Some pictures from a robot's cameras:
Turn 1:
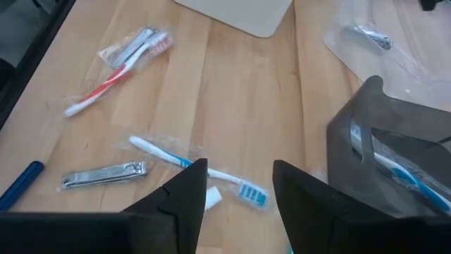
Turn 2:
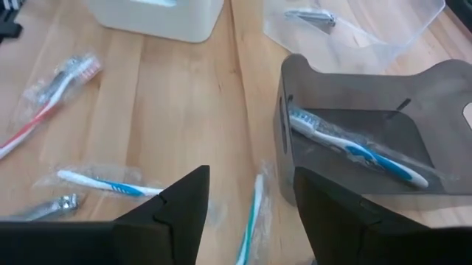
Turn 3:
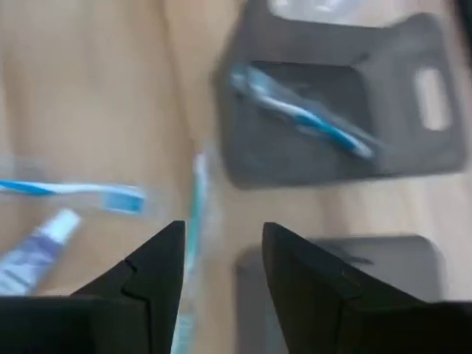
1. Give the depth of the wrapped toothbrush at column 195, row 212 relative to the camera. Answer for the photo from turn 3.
10.3 inches
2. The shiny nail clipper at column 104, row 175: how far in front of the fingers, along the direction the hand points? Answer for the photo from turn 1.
3.8 inches
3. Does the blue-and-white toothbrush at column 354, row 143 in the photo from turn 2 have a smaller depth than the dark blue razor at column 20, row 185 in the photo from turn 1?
No
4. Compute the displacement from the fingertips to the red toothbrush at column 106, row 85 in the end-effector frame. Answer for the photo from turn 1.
Left by 5.8 inches, up by 0.4 inches and forward by 6.8 inches
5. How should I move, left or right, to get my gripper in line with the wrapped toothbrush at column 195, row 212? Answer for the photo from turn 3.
Left
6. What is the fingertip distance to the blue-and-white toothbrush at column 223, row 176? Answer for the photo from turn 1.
5.4 inches
